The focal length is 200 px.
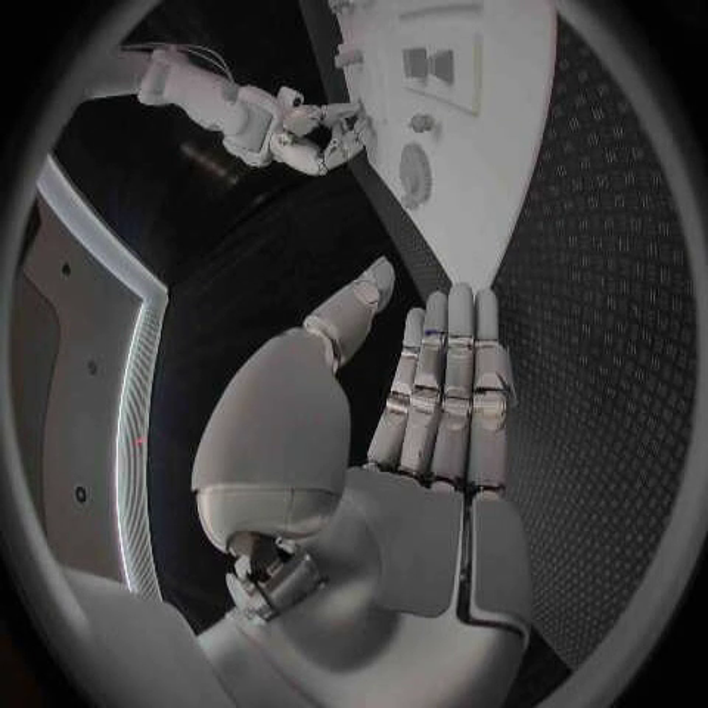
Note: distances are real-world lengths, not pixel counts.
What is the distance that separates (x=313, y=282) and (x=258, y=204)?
1115 mm

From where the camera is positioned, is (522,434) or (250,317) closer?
(522,434)

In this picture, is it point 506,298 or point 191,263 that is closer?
point 506,298

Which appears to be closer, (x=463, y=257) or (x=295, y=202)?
(x=463, y=257)

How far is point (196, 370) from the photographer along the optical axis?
3.258ft

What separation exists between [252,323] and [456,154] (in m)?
1.03

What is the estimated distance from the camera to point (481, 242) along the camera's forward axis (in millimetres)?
157

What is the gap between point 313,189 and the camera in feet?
4.22

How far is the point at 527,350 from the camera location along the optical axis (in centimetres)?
14.2

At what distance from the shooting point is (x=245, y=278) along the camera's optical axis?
1127 millimetres

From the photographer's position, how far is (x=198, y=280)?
140.2cm

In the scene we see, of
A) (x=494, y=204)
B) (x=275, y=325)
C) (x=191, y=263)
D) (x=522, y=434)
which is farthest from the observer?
(x=191, y=263)

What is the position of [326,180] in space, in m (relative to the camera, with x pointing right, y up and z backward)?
(-0.227, 1.037, -1.273)

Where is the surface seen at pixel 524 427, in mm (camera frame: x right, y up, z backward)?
(181, -62, -170)

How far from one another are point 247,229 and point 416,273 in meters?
1.60

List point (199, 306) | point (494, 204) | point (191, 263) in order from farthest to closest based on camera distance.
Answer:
point (191, 263) > point (199, 306) > point (494, 204)

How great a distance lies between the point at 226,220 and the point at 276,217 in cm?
61.1

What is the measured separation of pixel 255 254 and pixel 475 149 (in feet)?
4.55

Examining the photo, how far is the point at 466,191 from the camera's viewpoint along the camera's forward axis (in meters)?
0.14

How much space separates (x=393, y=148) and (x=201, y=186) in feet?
5.63

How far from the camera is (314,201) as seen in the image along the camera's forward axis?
3.955 ft

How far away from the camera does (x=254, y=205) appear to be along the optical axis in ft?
4.68

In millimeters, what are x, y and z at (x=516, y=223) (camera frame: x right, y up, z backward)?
(116, 77, -108)
